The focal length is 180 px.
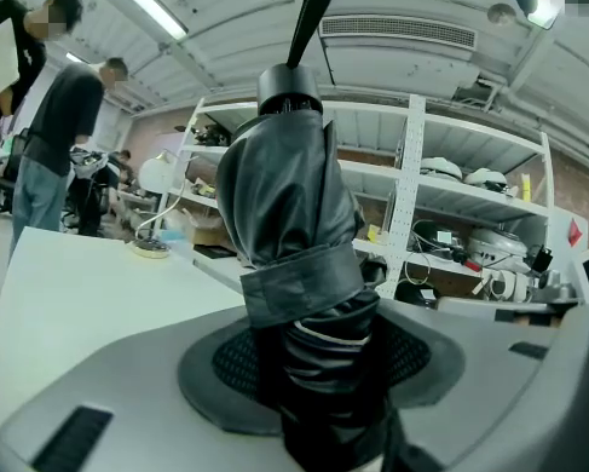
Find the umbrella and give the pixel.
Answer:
[290,253]

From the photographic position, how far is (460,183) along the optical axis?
71.4 cm

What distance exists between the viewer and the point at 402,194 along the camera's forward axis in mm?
827

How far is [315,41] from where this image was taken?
43.24 inches

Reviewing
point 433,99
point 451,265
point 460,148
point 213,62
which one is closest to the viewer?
point 451,265

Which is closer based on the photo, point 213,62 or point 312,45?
point 312,45

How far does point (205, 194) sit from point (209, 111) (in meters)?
0.850

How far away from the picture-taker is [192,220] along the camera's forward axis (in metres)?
1.444

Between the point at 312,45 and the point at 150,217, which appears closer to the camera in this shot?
the point at 312,45

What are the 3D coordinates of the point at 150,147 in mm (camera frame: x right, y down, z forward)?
(-2205, -1241, 2216)

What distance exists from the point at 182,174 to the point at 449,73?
2698mm

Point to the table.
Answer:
(84,288)

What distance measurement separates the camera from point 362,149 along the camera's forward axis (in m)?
1.464

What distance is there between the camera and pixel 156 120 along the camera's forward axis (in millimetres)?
3030

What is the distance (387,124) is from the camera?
1.000 metres

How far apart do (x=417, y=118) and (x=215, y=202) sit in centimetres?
145.0

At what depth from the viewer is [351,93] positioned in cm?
145.7

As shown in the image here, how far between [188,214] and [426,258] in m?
1.711

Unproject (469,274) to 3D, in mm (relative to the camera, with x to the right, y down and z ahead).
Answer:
(853, 223, 673)
